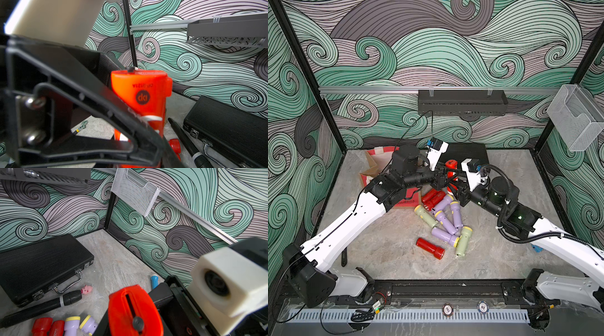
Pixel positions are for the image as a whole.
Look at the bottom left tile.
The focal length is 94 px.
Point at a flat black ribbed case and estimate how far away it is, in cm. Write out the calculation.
Pixel: (40, 267)
Edge pixels: (29, 243), (56, 285)
Apparent size = √((56 - 29)² + (285 - 243)²) = 50 px
Physical size ≈ 21.0 cm
Distance = focal length · physical size / apparent size = 94 · 21.0 / 50 = 39.5 cm
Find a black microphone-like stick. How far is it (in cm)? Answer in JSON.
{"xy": [40, 308], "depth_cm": 31.3}
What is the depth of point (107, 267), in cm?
56.2
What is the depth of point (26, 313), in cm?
29.5
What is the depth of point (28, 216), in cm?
38.7
